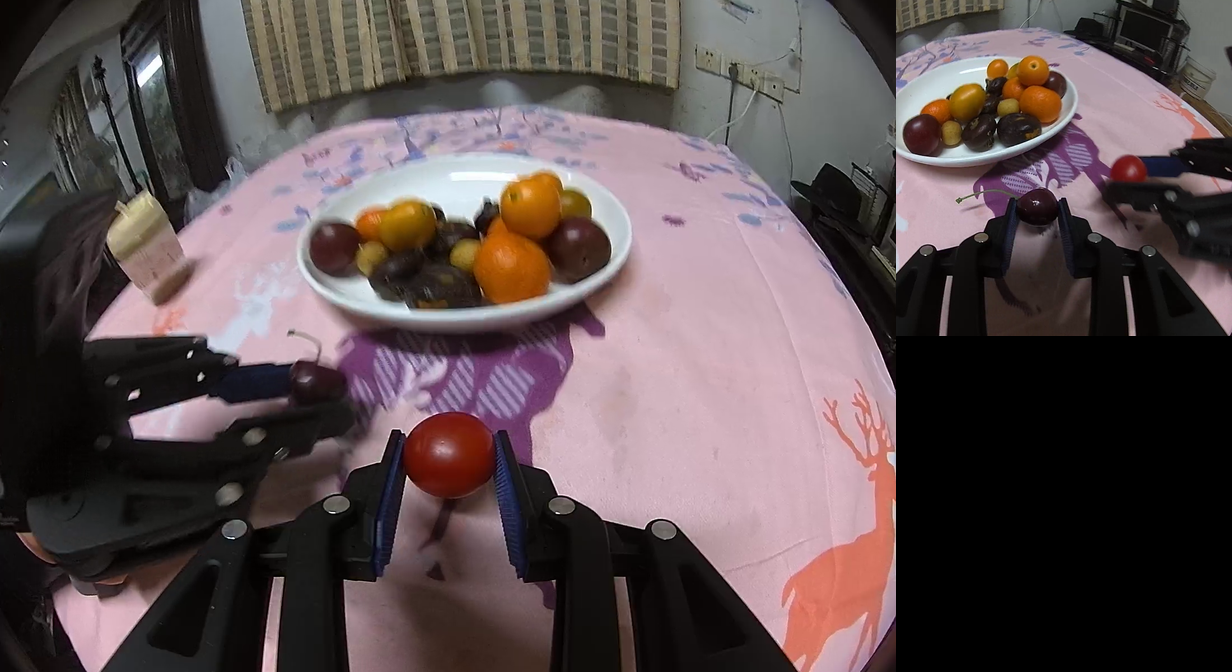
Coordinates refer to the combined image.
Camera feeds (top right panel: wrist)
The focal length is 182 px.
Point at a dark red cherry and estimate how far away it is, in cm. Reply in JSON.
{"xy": [1037, 206], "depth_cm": 10.7}
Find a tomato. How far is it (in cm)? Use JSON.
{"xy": [1128, 169], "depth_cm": 11.6}
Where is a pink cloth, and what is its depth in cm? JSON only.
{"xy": [1113, 107], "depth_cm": 25.3}
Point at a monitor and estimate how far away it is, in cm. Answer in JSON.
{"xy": [1146, 30], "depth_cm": 93.0}
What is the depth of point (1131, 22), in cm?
98.8
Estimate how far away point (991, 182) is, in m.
0.158
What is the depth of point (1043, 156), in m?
0.181
